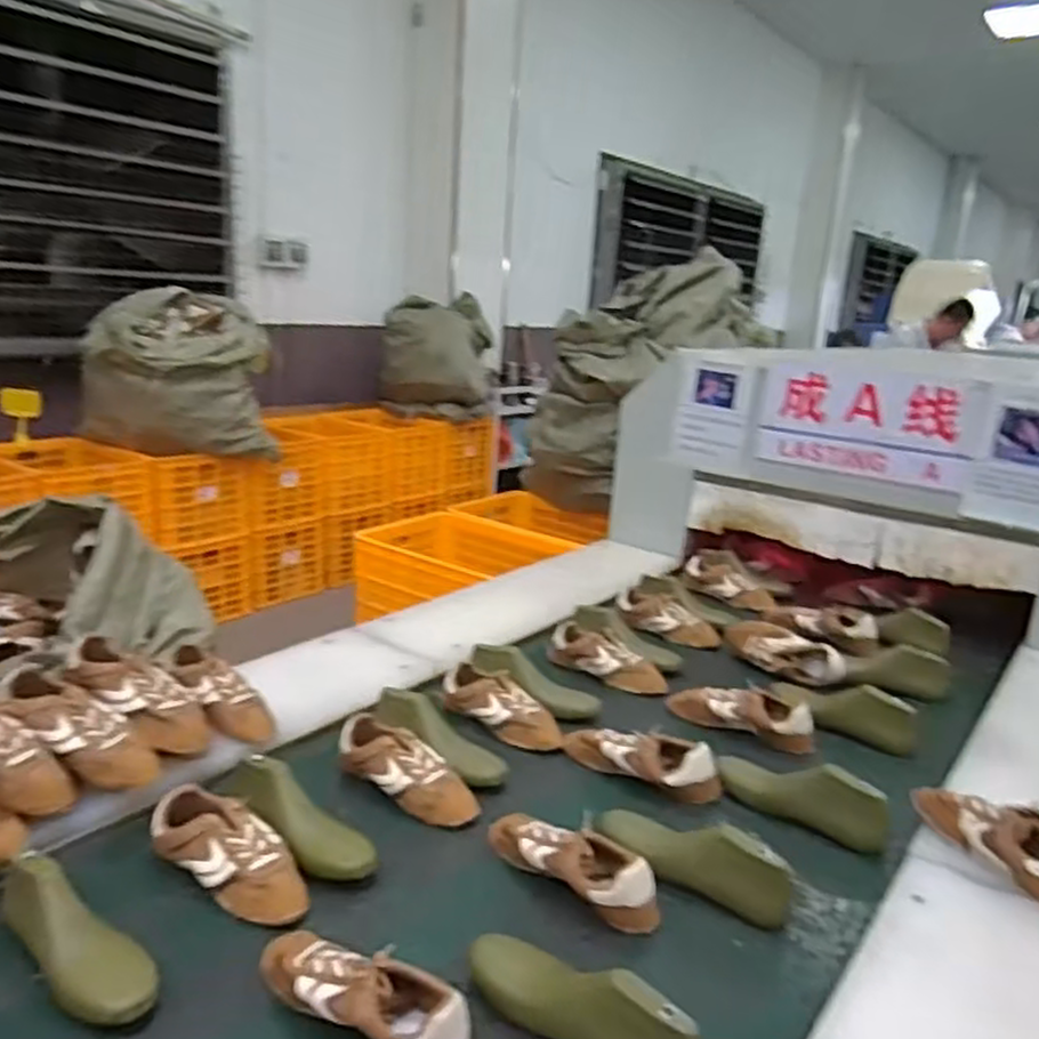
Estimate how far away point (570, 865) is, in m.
1.040
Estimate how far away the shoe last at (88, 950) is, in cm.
90.1
